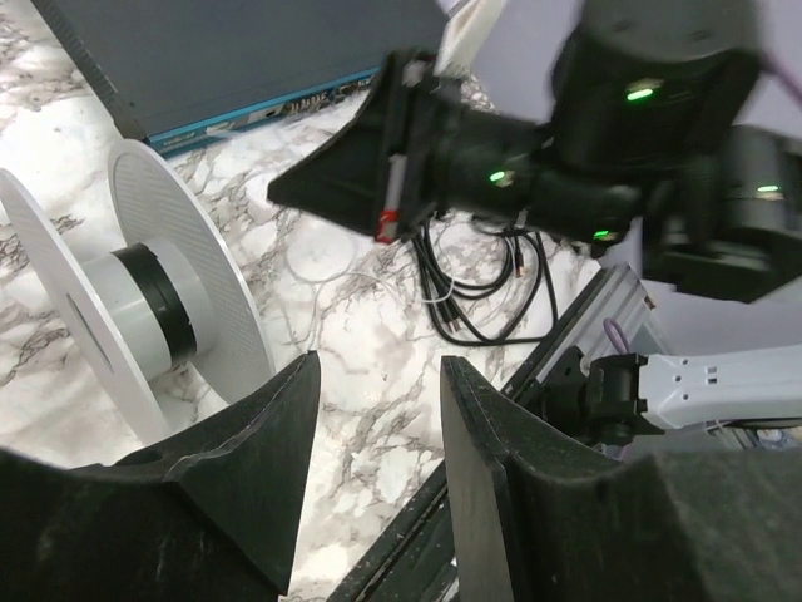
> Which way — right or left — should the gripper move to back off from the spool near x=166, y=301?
right
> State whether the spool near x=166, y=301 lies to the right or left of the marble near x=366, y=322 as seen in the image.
left
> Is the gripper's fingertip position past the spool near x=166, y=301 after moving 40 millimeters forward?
nope
